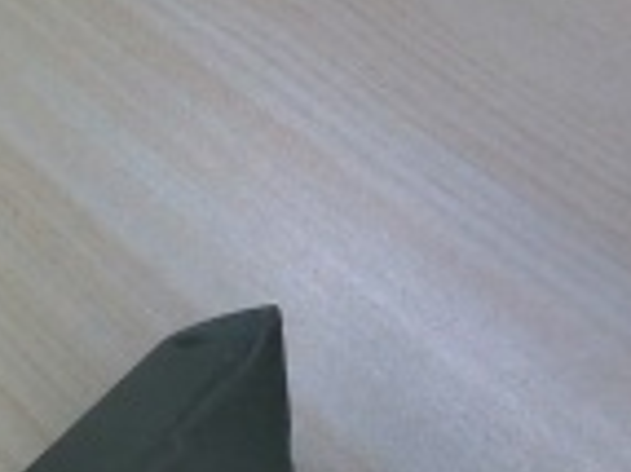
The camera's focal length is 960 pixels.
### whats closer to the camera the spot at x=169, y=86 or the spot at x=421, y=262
The spot at x=421, y=262

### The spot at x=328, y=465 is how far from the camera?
11.2 centimeters

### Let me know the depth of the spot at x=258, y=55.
15.3 centimeters

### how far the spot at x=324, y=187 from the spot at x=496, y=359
3.6 centimeters

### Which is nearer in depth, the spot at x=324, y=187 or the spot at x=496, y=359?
The spot at x=496, y=359

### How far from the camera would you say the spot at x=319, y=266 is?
12.8 centimeters

